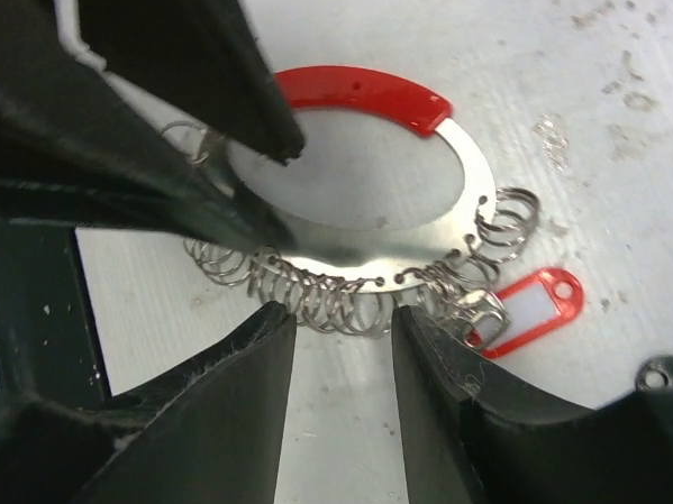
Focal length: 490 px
<question>how much further is the surface at (472,357) than the surface at (224,447) from the cam
Tell me briefly.</question>
<answer>Around 0.9 inches deeper.</answer>
<question>Give me the depth of the surface at (43,391). Tell me briefly.</question>
<answer>It's about 9.8 inches away.</answer>
<question>distance from camera to the surface at (435,35)? Tell me briefly.</question>
<answer>Roughly 8.0 inches from the viewpoint.</answer>
<question>I need to know which is nearer the camera, the surface at (371,64) or the surface at (151,63). Tell me briefly.</question>
<answer>Pretty sure it's the surface at (151,63).</answer>
